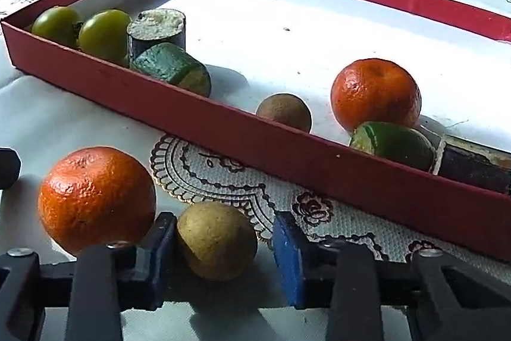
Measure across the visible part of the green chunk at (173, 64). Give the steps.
Actual size: about 3.7 cm
Endpoints: (142, 53), (210, 78)
Apparent size = sqrt((210 - 142)^2 + (78 - 53)^2) = 72 px
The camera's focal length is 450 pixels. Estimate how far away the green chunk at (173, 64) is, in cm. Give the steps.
Depth = focal length * actual size / apparent size = 450 * 3.7 / 72 = 23.1 cm
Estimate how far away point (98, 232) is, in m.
0.14
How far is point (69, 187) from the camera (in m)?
0.14
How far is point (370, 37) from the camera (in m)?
0.30
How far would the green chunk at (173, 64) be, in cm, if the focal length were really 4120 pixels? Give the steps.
Depth = focal length * actual size / apparent size = 4120 * 3.7 / 72 = 211.7 cm
